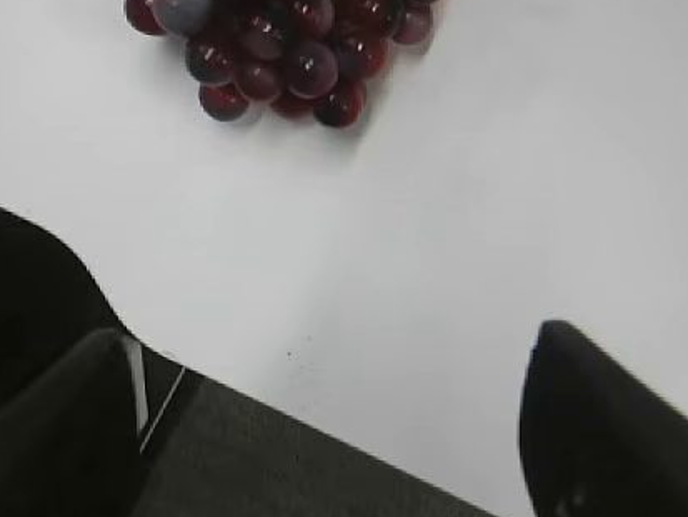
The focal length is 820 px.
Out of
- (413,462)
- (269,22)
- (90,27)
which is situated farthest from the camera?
(413,462)

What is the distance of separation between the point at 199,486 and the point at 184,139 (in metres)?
0.981

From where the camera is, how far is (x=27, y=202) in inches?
12.33

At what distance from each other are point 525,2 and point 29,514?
0.923ft

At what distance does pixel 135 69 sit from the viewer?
308mm

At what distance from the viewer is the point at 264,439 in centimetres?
119.6

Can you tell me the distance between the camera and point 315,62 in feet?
0.857

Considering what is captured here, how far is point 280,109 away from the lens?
12.13 inches

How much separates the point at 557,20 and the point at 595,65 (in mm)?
23

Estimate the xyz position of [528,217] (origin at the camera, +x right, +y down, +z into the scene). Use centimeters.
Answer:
(7.4, -1.6, 32.9)

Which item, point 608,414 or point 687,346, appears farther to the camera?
point 687,346

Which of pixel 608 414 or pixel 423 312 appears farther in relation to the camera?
pixel 423 312

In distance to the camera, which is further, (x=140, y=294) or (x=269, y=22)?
(x=140, y=294)

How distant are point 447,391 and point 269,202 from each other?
106mm

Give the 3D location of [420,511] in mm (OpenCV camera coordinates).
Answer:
(114, 375, 1237)

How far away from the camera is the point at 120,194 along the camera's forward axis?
1.034 feet

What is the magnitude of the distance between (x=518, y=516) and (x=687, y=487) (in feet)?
0.934

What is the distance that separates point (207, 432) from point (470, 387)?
0.909 m

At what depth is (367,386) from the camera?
0.335 metres

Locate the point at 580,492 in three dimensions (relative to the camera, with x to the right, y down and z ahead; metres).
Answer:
(0.029, 0.028, 0.101)

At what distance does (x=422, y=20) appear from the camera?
28.7 centimetres

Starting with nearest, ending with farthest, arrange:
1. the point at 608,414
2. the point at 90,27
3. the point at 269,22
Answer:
the point at 608,414 < the point at 269,22 < the point at 90,27

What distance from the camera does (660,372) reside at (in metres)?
0.343
